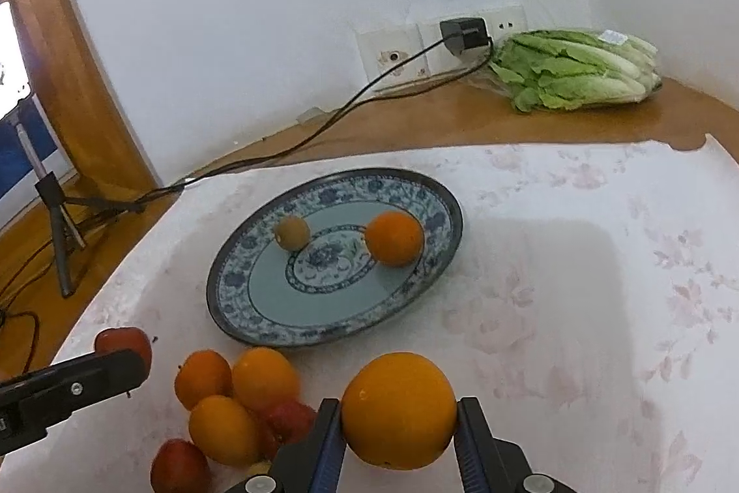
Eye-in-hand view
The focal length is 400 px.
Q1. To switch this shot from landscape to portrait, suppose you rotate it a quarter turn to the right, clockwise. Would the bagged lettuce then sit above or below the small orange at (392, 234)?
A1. below

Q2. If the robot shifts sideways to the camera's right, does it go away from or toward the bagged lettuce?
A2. toward

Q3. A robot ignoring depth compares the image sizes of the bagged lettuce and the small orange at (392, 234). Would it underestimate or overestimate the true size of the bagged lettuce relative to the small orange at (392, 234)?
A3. underestimate

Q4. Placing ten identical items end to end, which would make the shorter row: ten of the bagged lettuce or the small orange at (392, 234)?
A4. the small orange

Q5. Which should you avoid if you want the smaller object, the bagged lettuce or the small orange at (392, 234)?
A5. the bagged lettuce

